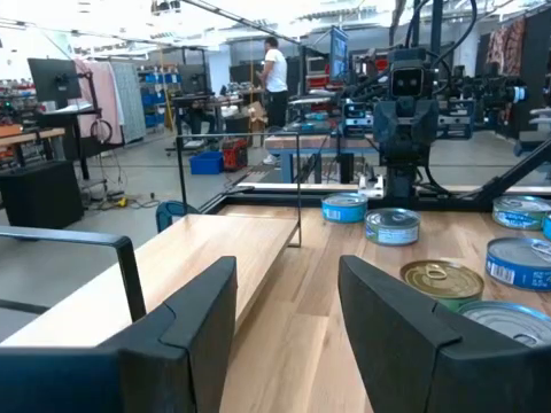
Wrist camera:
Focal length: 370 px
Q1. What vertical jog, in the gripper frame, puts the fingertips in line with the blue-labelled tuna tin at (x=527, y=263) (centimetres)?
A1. The gripper's vertical error to the blue-labelled tuna tin at (x=527, y=263), expressed in its own frame, is 14.7 centimetres down.

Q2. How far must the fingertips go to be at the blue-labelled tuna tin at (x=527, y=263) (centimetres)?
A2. Around 43.6 centimetres to the blue-labelled tuna tin at (x=527, y=263).

